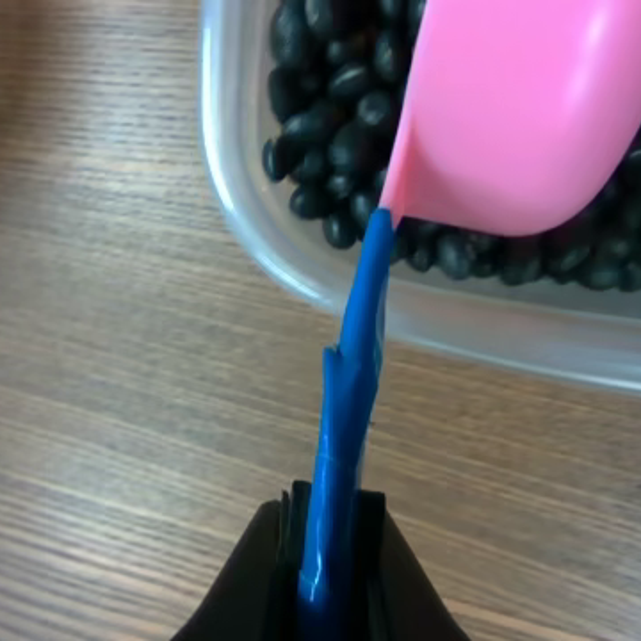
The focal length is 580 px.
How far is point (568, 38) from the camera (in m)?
0.094
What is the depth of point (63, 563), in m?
0.235
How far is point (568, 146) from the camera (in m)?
0.102
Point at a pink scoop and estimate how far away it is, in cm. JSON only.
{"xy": [536, 77], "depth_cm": 9.7}
